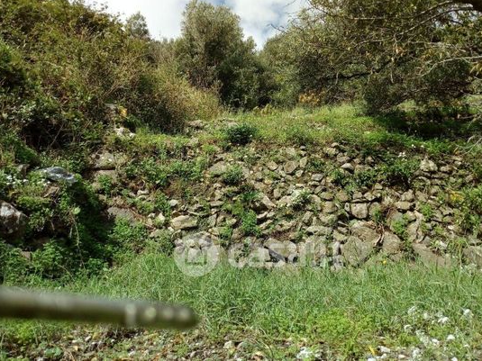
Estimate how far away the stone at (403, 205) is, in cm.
638.7
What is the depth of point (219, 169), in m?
6.96
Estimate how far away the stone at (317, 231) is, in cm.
594.1
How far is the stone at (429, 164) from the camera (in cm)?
702.3
